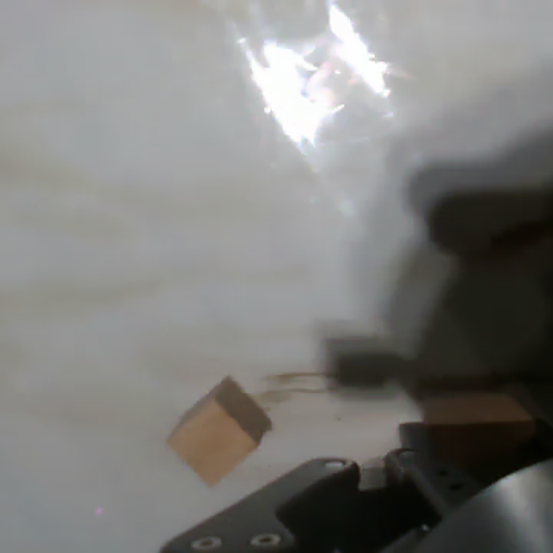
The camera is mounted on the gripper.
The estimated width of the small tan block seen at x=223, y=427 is 0.043 meters.
